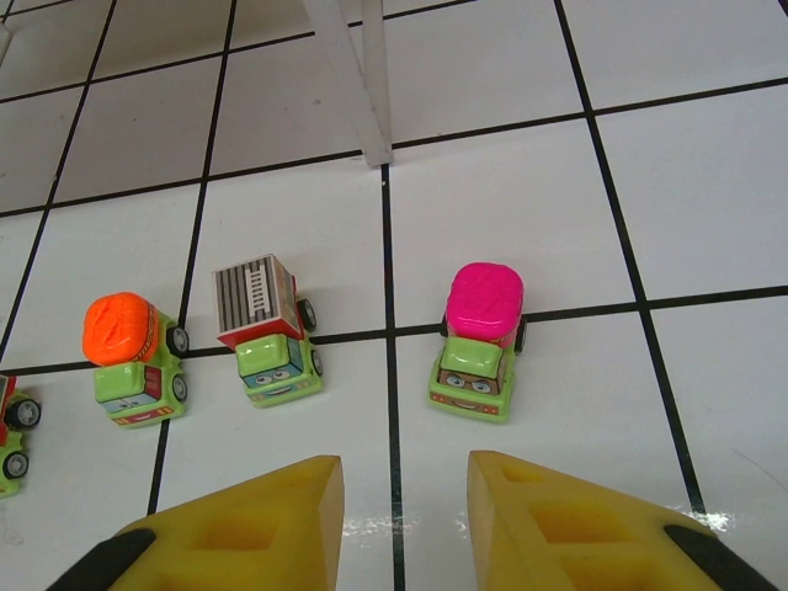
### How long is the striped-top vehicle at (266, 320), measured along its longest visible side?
5.7 cm

